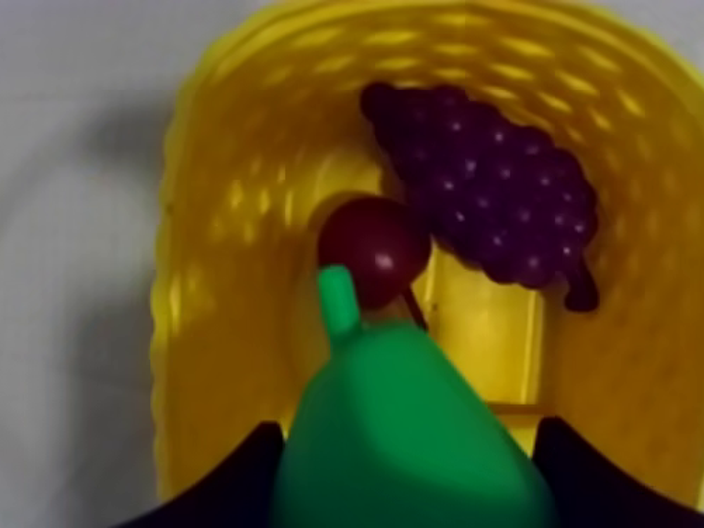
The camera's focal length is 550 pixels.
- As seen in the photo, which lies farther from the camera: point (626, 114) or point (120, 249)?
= point (120, 249)
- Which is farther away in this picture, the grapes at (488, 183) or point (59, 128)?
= point (59, 128)
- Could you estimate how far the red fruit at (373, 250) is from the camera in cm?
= 22.9
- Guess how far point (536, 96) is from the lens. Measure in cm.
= 20.7
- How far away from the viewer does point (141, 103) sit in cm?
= 28.1
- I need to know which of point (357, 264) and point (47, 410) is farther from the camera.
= point (47, 410)
